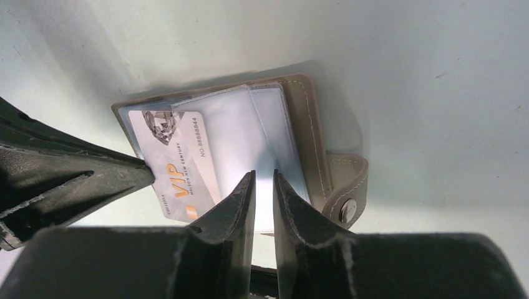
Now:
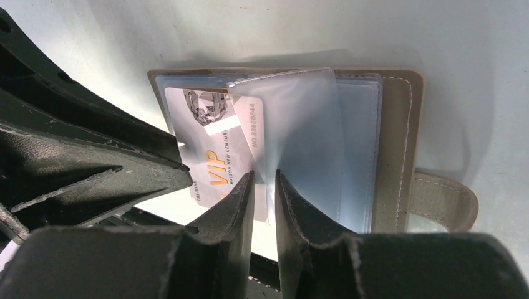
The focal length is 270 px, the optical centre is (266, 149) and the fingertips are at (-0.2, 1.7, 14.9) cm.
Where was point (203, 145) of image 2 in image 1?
[164, 159]
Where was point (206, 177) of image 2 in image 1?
[171, 190]
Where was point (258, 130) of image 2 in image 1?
[203, 141]
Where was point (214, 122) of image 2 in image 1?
[168, 137]
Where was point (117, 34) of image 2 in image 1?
[80, 77]
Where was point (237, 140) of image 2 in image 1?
[189, 152]
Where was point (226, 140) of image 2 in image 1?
[180, 153]
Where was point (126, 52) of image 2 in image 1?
[89, 91]
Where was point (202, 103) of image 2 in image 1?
[157, 121]
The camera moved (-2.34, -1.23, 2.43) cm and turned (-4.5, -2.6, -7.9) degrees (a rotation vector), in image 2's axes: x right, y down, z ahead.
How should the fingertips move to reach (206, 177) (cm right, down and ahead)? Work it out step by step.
In image 1: (171, 190)
Lens distortion: small
Corrected for the turn = (171, 190) rotated by (4.5, 2.6, 7.9) degrees = (182, 156)
Parallax in x = 182 - 206 = -24 px
Pixels from centre = 182 - 266 = -84 px
Depth = (focal length · move right - pixels from centre · move ahead) / parallax = (270 · (-2.34) - (-84) · 2.43) / (-24) = (-631.8 - (-204.12)) / (-24) = -427.68 / (-24) = 17.8 cm
Right of the camera = (x - centre x) · depth / focal length = (206 - 266) · 17.8 / 270 = -4.0 cm
Down from the camera = (y - centre y) · depth / focal length = (177 - 149) · 17.8 / 270 = 1.8 cm
Offset = (right, down, depth) - fingertips = (-4.0, 1.8, 17.8) - (-0.2, 1.7, 14.9) = (-3.8, 0.1, 2.9) cm
Would closing now pinch that exact spot? no
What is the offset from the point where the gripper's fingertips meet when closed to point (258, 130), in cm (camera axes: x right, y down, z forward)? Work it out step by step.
In image 1: (203, 141)
Lens distortion: small
Corrected for the turn = (203, 141) rotated by (4.5, 2.6, 7.9) degrees = (219, 112)
Parallax in x = 219 - 258 = -39 px
Pixels from centre = 219 - 266 = -47 px
Depth = (focal length · move right - pixels from centre · move ahead) / parallax = (270 · (-2.34) - (-47) · 2.43) / (-39) = (-631.8 - (-114.21)) / (-39) = -517.59 / (-39) = 13.3 cm
Right of the camera = (x - centre x) · depth / focal length = (258 - 266) · 13.3 / 270 = -0.4 cm
Down from the camera = (y - centre y) · depth / focal length = (130 - 149) · 13.3 / 270 = -0.9 cm
Offset = (right, down, depth) - fingertips = (-0.4, -0.9, 13.3) - (-0.2, 1.7, 14.9) = (-0.2, -2.6, -1.6) cm
Would closing now pinch that exact spot? no
